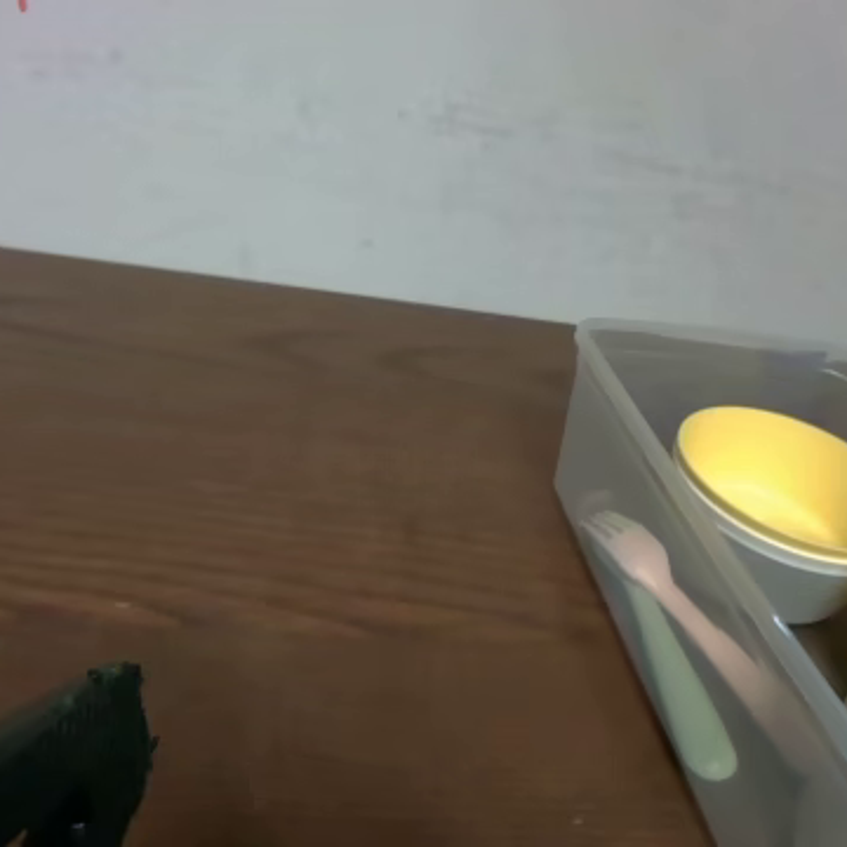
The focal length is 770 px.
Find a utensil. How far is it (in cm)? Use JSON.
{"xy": [704, 744], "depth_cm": 29.7}
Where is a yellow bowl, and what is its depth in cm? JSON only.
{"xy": [782, 474], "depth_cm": 42.3}
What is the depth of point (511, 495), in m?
0.427
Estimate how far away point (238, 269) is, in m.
0.578
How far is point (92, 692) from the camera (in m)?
0.084
